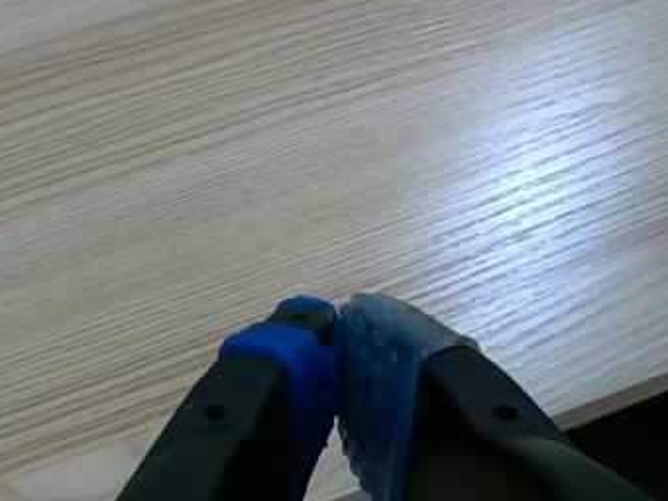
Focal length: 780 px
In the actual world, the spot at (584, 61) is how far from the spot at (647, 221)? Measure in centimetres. 6.6 cm
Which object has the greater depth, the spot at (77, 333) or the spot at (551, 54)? the spot at (551, 54)
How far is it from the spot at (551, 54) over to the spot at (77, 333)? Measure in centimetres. 18.0 cm
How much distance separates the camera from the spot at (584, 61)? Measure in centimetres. 26.7 cm
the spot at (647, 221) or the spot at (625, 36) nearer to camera the spot at (647, 221)
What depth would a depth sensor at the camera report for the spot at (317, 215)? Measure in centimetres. 24.0 cm
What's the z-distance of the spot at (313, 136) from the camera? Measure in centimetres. 25.7 cm
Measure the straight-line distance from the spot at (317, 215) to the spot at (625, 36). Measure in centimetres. 12.5 cm
